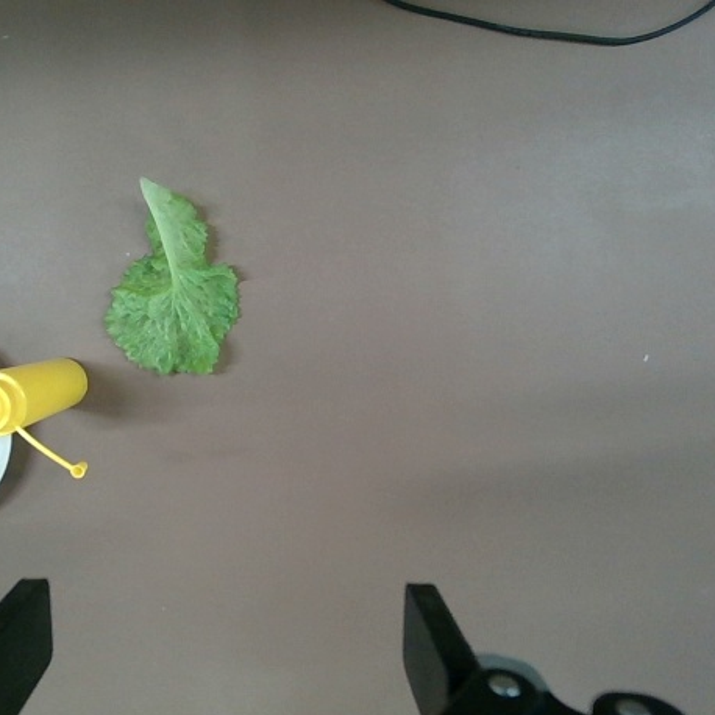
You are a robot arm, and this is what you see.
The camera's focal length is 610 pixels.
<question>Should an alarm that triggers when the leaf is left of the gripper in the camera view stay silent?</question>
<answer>no</answer>
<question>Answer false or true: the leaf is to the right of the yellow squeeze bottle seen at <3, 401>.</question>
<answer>true</answer>
